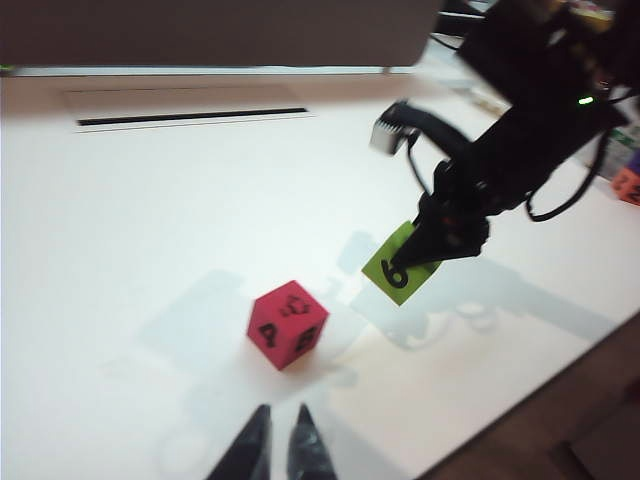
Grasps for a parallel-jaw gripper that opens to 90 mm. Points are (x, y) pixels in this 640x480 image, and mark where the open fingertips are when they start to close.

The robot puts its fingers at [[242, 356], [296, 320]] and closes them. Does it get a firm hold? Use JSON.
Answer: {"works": false, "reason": "finger_hits_object"}

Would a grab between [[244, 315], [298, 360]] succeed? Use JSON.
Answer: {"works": true}

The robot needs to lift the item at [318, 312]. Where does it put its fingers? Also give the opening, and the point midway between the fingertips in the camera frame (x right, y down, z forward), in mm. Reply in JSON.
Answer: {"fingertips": [[242, 319], [325, 342]], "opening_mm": 80, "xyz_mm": [-41, 84, 424]}

